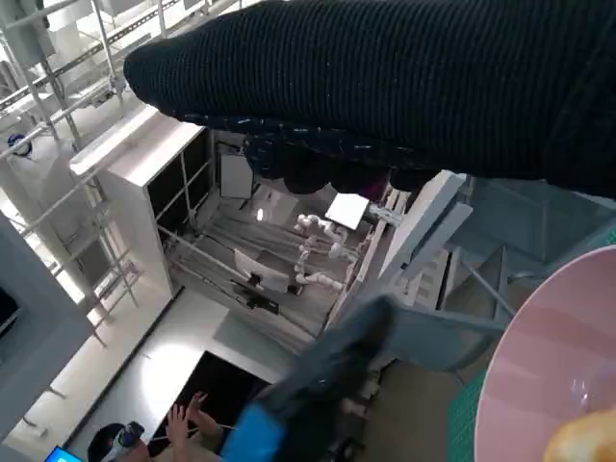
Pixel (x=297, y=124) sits 89 millimetres from the camera.
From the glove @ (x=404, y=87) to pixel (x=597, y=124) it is 34 millimetres.
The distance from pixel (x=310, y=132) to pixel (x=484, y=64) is 38 millimetres.
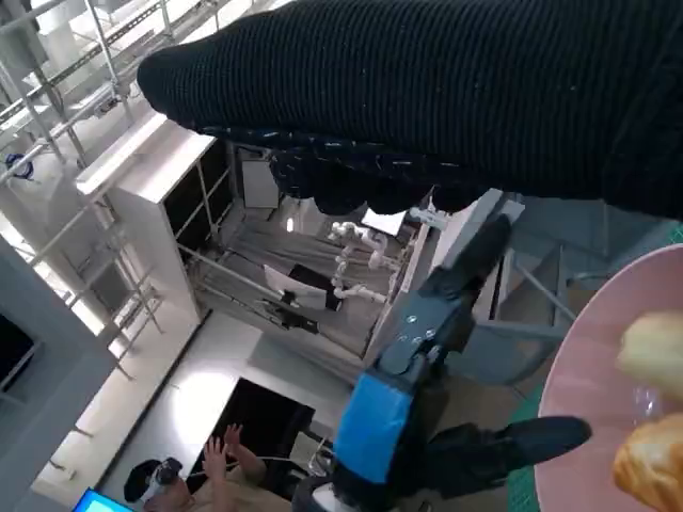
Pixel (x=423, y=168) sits 99 millimetres from the camera.
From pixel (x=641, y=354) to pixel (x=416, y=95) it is 219 millimetres.
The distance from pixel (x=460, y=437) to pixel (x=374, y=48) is 182 millimetres.
